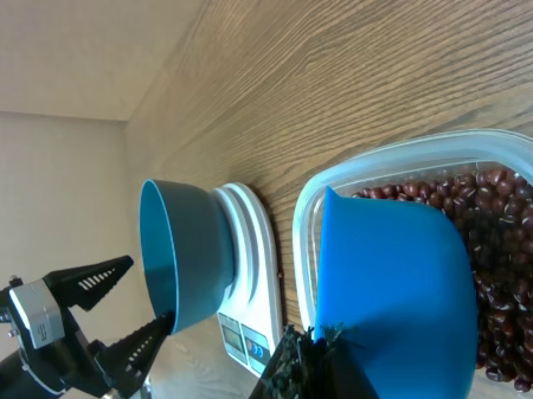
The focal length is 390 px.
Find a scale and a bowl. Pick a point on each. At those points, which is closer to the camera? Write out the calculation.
Scale: pixel (249, 311), depth ≈ 42.3 cm
Bowl: pixel (434, 158), depth ≈ 14.8 cm
Compare the depths: 14.8 < 42.3
Answer: bowl
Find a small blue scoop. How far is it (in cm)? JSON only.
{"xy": [396, 285], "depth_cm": 11.5}
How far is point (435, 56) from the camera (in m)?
0.23
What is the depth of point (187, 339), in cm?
71.4
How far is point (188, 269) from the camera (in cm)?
34.3
